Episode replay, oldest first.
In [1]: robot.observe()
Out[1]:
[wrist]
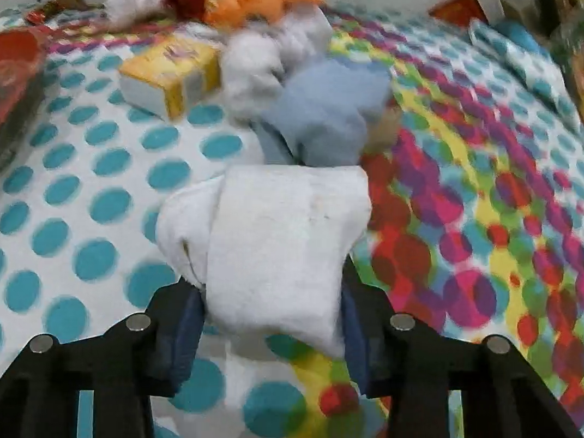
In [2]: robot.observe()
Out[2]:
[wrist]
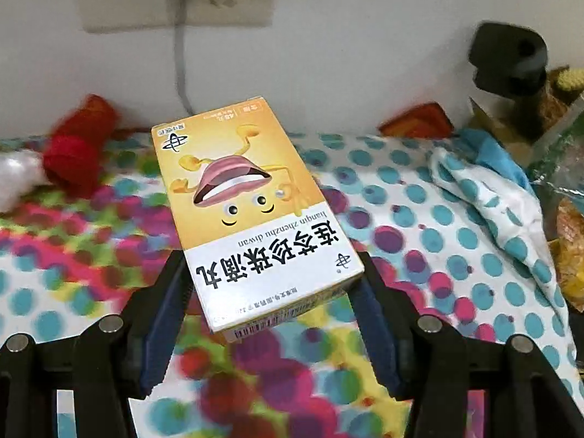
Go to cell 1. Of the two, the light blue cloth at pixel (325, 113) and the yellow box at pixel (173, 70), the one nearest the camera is the light blue cloth.
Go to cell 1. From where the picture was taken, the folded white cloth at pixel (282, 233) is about 10.1 cm away.
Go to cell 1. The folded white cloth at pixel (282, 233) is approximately 6.3 cm in width.
